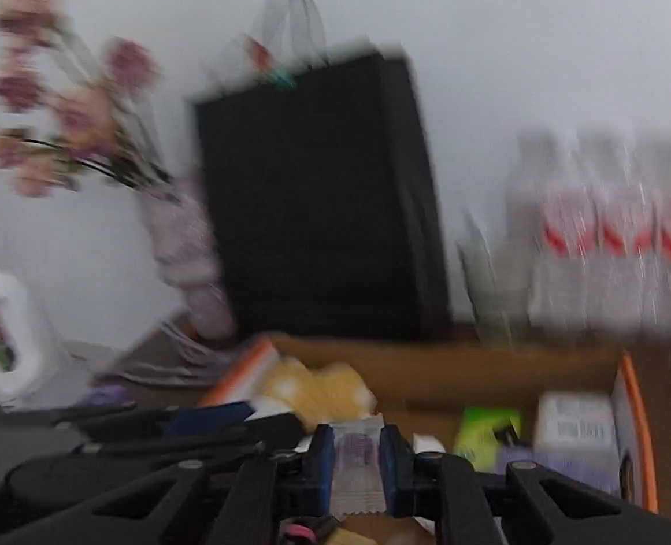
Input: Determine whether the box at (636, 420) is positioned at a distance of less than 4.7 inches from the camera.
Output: No
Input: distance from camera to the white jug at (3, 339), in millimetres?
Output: Close to 407 millimetres.
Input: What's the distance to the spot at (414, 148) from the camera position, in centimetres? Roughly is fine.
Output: It's roughly 41 centimetres from the lens.
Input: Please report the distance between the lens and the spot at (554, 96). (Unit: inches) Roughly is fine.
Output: It's about 15 inches away.
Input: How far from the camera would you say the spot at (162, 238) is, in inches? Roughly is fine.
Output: Roughly 21 inches.
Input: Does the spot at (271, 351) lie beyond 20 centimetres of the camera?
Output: Yes
